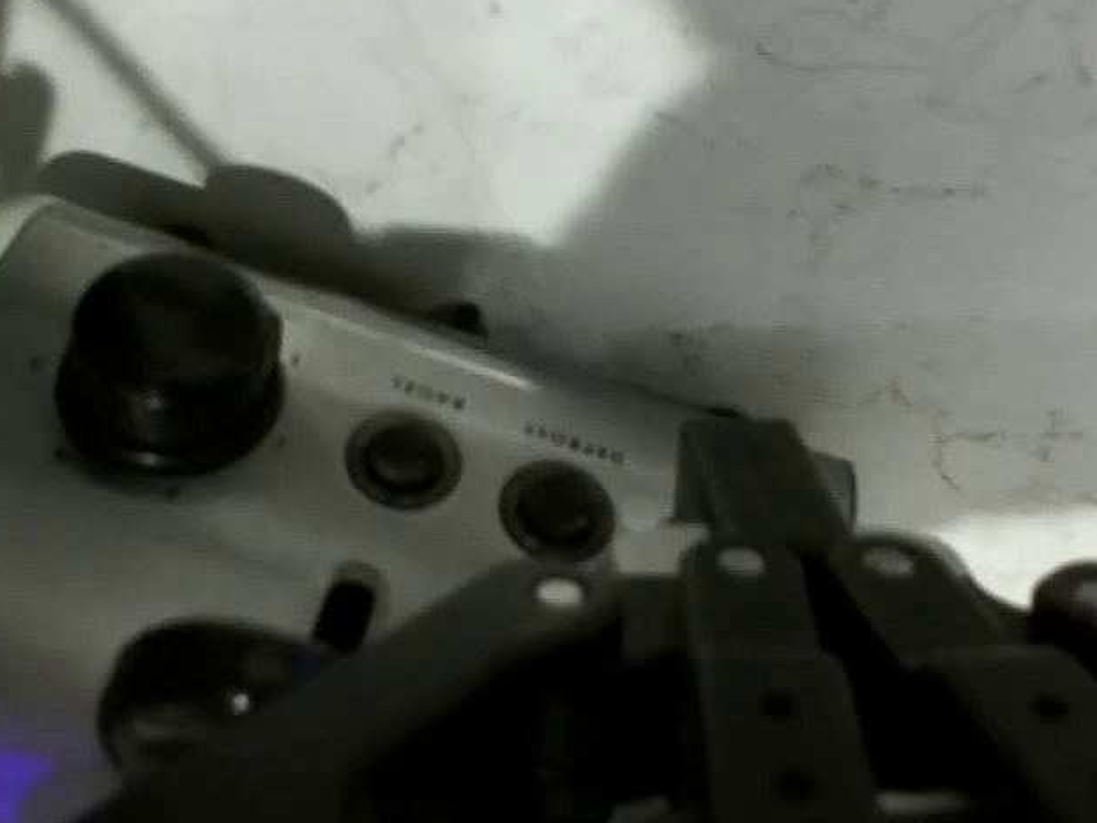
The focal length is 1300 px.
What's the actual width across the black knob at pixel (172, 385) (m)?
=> 0.027 m
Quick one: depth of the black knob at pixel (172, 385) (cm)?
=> 16.3 cm
